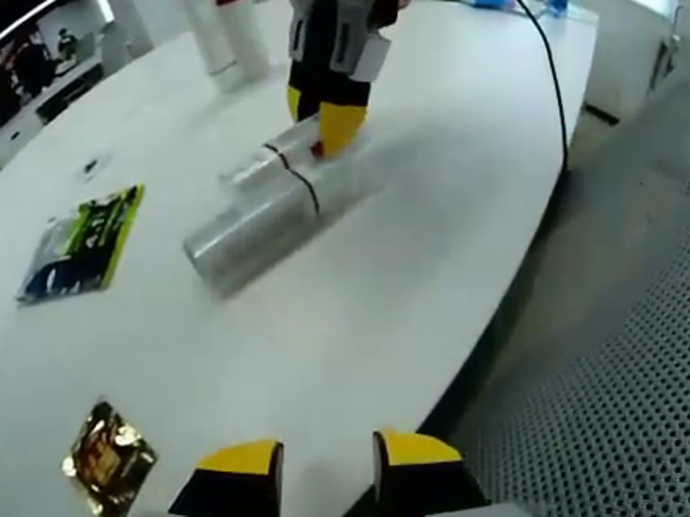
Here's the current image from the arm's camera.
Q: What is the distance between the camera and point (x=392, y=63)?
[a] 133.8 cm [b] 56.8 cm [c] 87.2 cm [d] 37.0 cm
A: [d]
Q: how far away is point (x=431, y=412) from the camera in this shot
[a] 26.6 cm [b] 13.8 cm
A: [b]
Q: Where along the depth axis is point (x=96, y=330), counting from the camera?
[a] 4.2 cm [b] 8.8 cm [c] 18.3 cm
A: [c]
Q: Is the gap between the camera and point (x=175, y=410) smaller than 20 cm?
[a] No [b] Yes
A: [b]
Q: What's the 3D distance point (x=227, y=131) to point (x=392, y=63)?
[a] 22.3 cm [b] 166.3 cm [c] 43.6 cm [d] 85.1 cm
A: [a]
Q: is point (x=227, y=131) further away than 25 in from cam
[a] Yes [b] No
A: [b]
